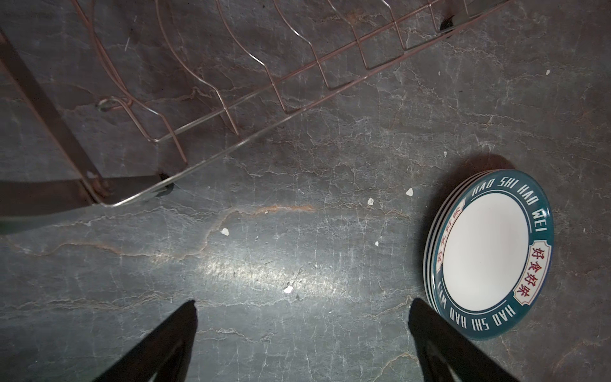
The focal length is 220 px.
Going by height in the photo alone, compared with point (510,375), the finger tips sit higher.
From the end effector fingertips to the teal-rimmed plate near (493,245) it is 28.5 cm.
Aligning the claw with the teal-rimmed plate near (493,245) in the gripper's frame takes 23.3 cm to the right and 8.6 cm down.
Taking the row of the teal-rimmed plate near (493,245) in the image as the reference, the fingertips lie below it.
